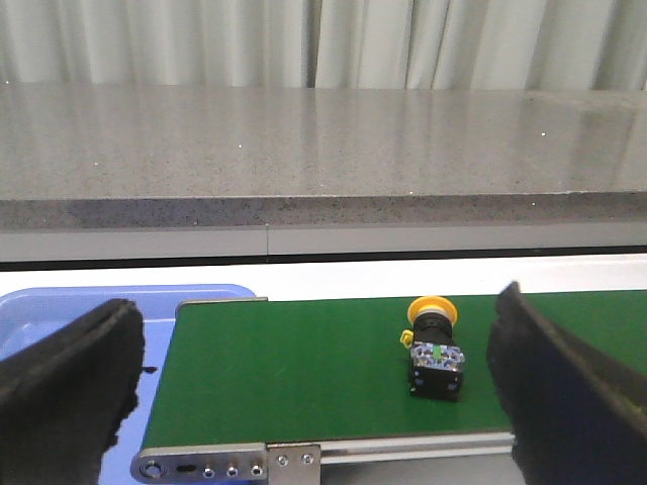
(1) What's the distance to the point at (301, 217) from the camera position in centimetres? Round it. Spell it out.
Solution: sixty centimetres
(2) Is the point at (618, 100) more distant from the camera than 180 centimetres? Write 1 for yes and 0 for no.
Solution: 0
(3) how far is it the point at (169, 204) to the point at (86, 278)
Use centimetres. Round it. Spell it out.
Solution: fourteen centimetres
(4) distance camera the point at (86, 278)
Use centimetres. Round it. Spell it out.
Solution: fifty-nine centimetres
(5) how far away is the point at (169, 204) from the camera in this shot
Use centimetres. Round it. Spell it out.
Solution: fifty-eight centimetres
